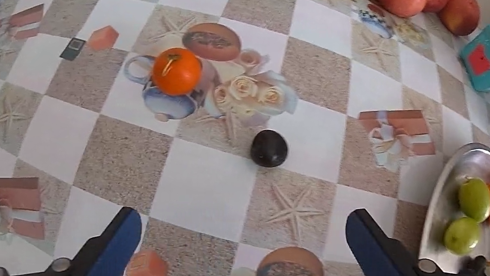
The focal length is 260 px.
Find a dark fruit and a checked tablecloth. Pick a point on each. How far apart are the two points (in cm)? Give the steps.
Dark fruit: pixel (269, 148), depth ≈ 18.0 cm
Checked tablecloth: pixel (194, 175), depth ≈ 18.6 cm
Gap across the image ≈ 5.7 cm
Depth gap = 18.6 - 18.0 = 0.6 cm
Total distance = sqrt(gap across the image^2 + depth gap^2) = sqrt(5.7^2 + 0.6^2) = 5.7 cm
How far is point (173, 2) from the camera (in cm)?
23.0
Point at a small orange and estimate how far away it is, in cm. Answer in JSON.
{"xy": [175, 71], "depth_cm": 17.7}
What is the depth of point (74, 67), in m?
0.198
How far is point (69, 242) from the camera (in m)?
0.154
